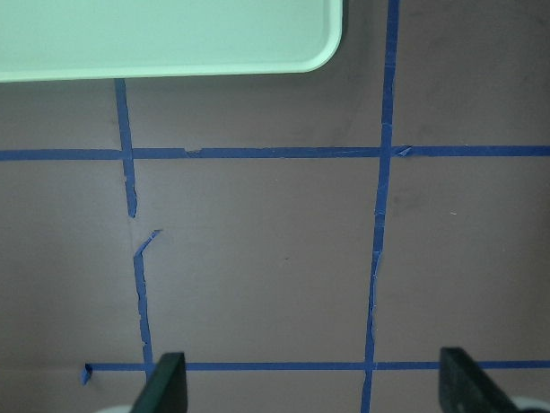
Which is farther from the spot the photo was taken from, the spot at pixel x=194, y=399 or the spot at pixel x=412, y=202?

spot at pixel x=194, y=399

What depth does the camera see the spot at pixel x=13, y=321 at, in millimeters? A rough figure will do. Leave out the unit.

447

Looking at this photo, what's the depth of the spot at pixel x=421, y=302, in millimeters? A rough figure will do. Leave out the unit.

438

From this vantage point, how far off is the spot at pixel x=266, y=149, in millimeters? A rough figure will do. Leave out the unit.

392

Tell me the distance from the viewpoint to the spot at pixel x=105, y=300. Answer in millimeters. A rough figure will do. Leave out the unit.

439

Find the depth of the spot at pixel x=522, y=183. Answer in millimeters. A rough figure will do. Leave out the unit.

400

